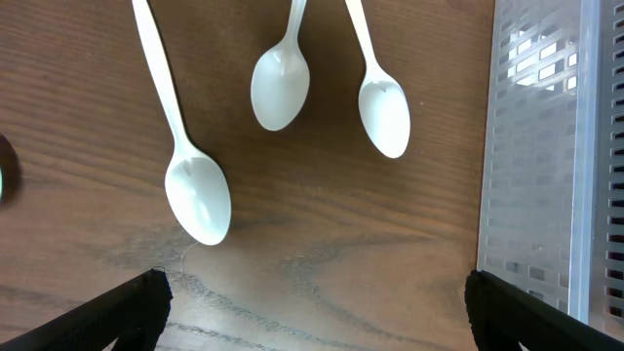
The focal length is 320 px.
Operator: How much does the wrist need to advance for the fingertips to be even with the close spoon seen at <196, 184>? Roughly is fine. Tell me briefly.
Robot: Around 11 centimetres to go.
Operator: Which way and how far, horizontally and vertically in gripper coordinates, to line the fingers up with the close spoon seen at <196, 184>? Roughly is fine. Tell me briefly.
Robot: You'd move 7 centimetres to the left and 2 centimetres down.
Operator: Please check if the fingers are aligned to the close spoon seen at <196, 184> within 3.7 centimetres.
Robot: no
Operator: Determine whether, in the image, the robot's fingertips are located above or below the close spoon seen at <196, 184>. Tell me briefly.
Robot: In the image, the robot's fingertips are below the close spoon seen at <196, 184>.
